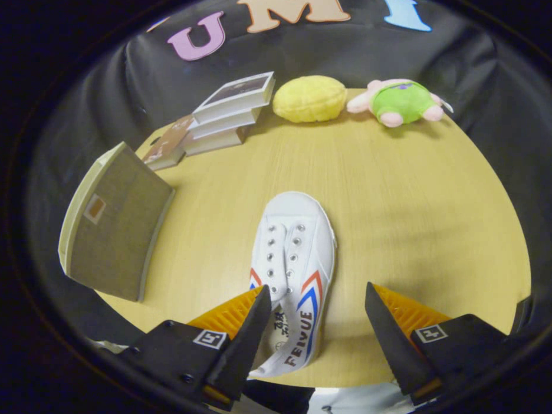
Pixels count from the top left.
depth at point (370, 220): 223 millimetres
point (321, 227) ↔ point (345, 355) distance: 175 millimetres
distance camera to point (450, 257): 158 millimetres
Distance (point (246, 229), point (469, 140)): 499 millimetres
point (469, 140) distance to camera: 236 millimetres
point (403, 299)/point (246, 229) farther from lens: Point (246, 229)
